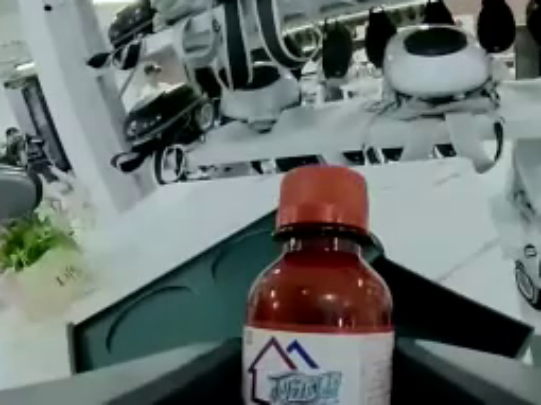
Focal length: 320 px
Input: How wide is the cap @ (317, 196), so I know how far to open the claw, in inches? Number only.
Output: 0.8
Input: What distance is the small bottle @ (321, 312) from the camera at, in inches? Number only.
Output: 3.7
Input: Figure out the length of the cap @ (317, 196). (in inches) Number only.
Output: 1.2
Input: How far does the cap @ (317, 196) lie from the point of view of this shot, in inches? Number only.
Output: 4.2
